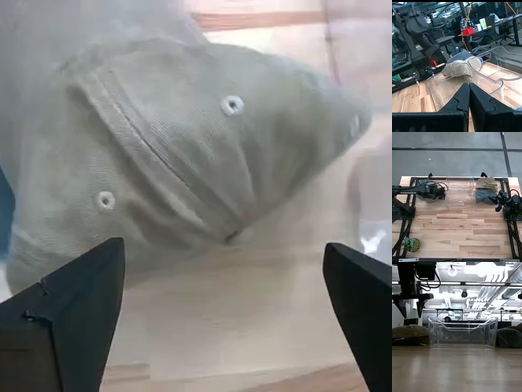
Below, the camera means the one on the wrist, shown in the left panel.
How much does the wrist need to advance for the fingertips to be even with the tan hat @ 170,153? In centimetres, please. 4.0 cm
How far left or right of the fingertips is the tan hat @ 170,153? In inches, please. Left by 0.9 in
